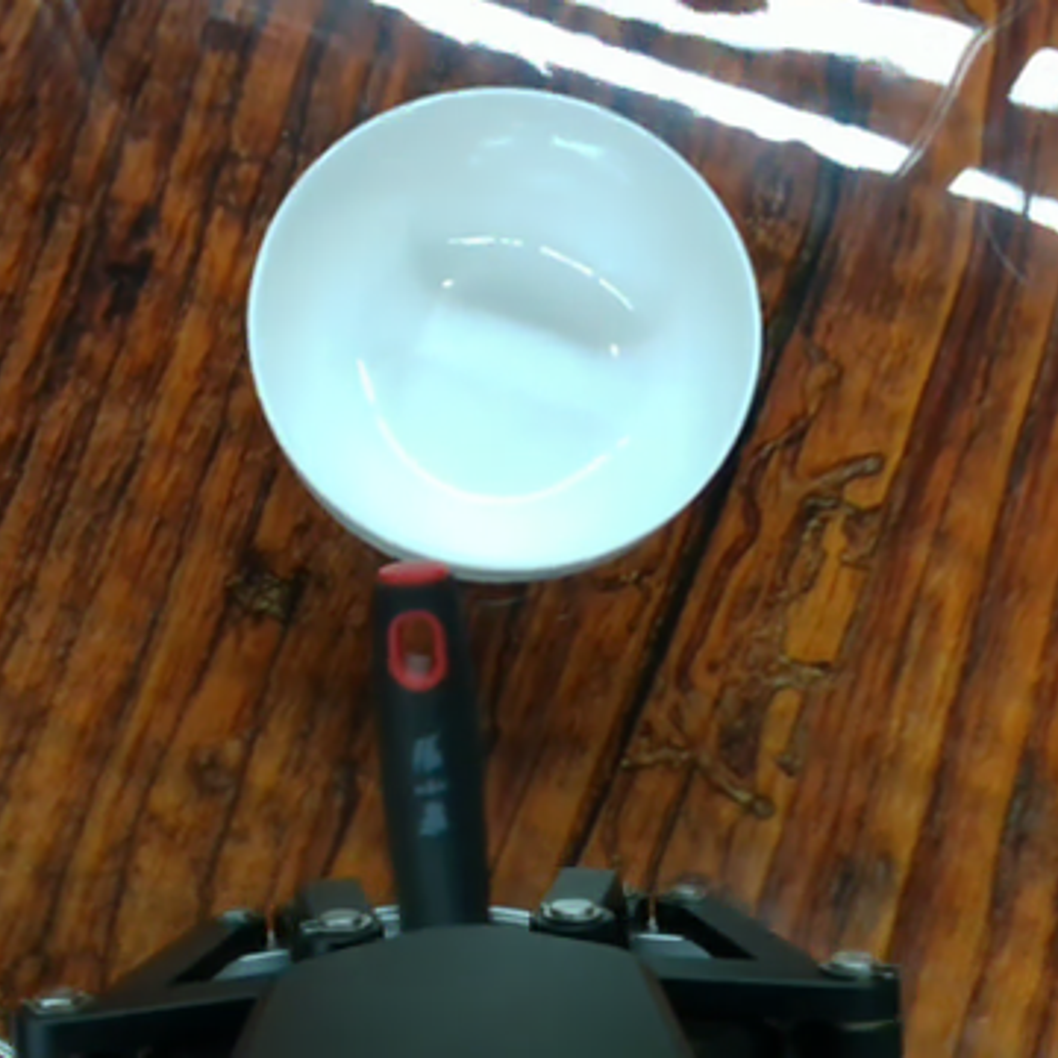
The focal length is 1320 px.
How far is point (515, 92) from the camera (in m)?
0.416
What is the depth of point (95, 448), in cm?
46.0
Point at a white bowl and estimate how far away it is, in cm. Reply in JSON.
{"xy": [504, 324], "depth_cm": 46.4}
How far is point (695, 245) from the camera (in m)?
0.420
